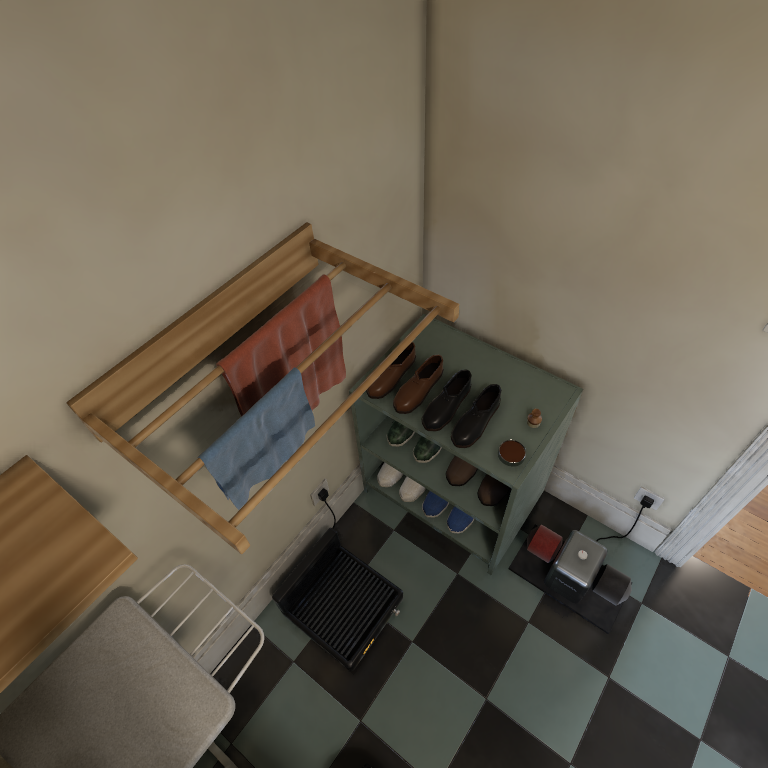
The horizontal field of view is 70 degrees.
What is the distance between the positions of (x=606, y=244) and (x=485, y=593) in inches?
52.45

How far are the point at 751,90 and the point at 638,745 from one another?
1.846 metres

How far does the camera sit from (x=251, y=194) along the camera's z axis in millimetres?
1093

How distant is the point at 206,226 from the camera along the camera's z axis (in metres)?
1.037

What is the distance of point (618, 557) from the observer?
2106 mm

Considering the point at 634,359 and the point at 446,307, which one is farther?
the point at 634,359

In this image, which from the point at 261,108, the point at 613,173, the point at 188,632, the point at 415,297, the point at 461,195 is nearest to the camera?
the point at 261,108

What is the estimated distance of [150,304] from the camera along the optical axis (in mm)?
1014

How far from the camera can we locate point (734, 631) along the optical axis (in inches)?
75.76

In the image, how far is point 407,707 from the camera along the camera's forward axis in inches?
71.81

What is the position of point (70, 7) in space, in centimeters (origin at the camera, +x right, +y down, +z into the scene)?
(-40.4, -48.6, 70.1)

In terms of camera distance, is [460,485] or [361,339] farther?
[460,485]

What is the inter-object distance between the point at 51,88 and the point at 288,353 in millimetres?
633

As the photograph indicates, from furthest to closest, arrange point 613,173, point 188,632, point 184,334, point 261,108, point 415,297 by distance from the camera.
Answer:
point 188,632
point 613,173
point 415,297
point 184,334
point 261,108

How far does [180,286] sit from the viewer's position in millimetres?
1052

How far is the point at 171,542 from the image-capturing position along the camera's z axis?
1.405 metres

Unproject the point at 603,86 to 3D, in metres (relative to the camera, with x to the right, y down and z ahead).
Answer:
(0.464, -0.629, 1.150)

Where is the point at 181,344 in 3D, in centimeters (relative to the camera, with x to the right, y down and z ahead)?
(-41.0, -8.0, 110.0)

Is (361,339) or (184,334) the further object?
(361,339)

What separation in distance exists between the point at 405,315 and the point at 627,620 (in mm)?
1360

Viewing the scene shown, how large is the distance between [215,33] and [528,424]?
4.167ft

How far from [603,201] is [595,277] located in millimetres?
222

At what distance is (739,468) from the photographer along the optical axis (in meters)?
1.581
